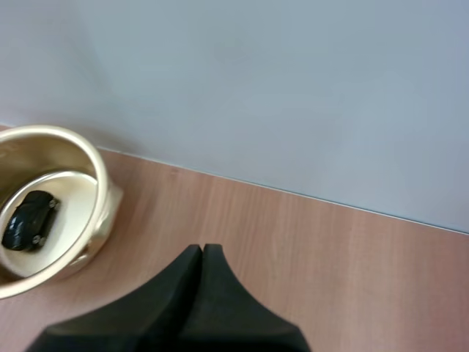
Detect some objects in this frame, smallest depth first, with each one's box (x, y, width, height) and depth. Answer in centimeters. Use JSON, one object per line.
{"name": "black toy car", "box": [1, 191, 59, 60], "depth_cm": 28.6}
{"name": "gold metal pot", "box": [0, 125, 122, 173], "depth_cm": 31.8}

